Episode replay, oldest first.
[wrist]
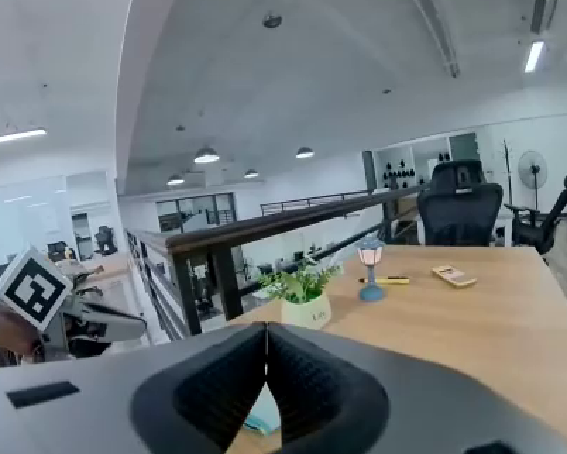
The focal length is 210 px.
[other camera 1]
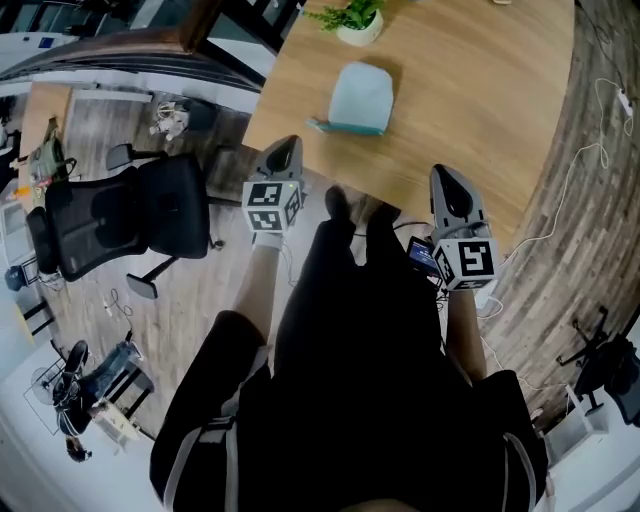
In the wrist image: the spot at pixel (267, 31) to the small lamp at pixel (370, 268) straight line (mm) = 3335
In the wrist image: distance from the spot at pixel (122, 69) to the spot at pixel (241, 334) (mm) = 1780
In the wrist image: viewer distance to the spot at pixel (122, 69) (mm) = 997
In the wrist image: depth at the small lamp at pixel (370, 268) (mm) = 573
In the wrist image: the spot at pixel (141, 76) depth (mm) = 1138
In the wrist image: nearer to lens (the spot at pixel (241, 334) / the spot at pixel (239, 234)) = spot at pixel (241, 334)
